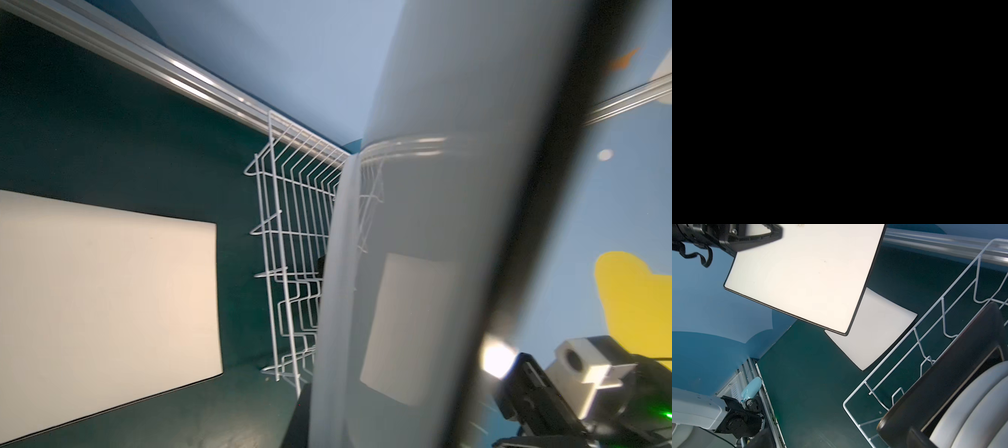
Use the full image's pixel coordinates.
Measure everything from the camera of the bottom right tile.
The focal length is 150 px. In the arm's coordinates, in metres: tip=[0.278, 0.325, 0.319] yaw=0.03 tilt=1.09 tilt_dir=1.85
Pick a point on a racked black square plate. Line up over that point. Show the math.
Racked black square plate: at (947, 374)
Where the gripper would land: (893, 446)
Error right in the image ≈ 0.094 m
Error up in the image ≈ 0.059 m
Image right, in the arm's axes = (cos(yaw), sin(yaw)) = (cos(0.03), sin(0.03)) = (1.000, 0.030)
Image up, in the arm's axes = (-sin(yaw), cos(yaw)) = (-0.030, 1.000)
Move = error right · image right + error up · image up = 0.094 · (1.000, 0.030) + 0.059 · (-0.030, 1.000) = (0.092, 0.062) m
Goal = tip + move = (0.278, 0.325) + (0.092, 0.062) = (0.370, 0.387) m
Length of the move = √(0.092² + 0.062²) = 0.111 m
Lined up to begin with (within 0.02 m)? 0.111 ≥ 0.02, so no
